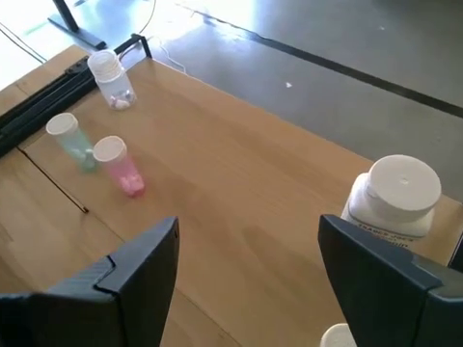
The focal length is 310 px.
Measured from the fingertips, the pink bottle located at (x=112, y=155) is 17.5 centimetres away.
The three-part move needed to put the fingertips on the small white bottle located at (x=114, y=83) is 13.0 centimetres to the left, 2.9 centimetres up and 25.4 centimetres forward.
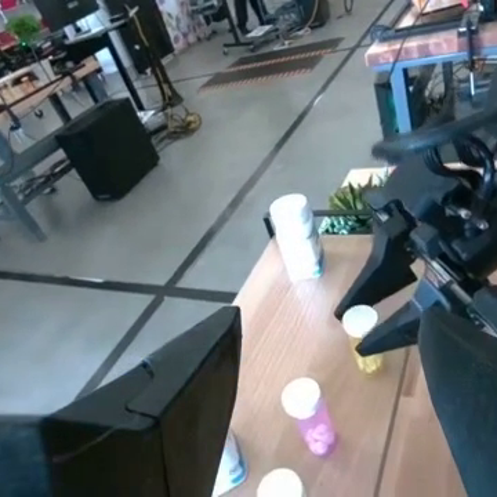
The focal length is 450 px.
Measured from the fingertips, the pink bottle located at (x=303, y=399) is 20.5 centimetres away.
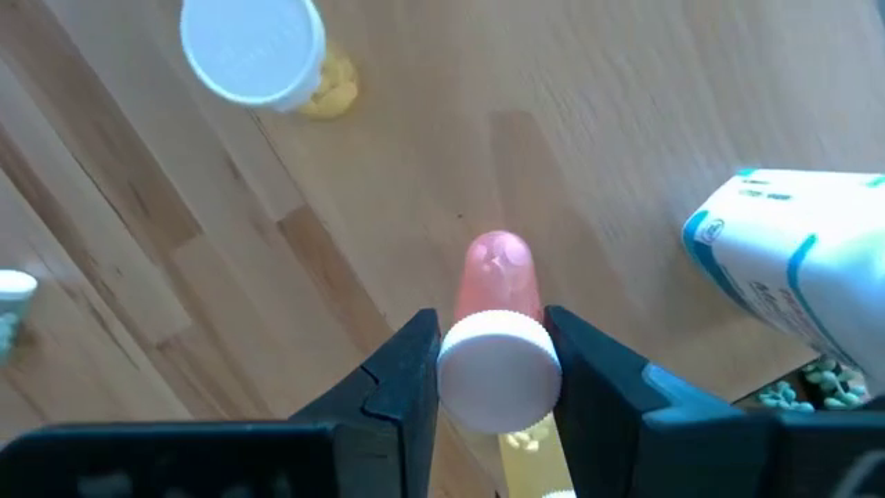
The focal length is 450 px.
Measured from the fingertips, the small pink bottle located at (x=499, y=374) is 2.4 centimetres away.
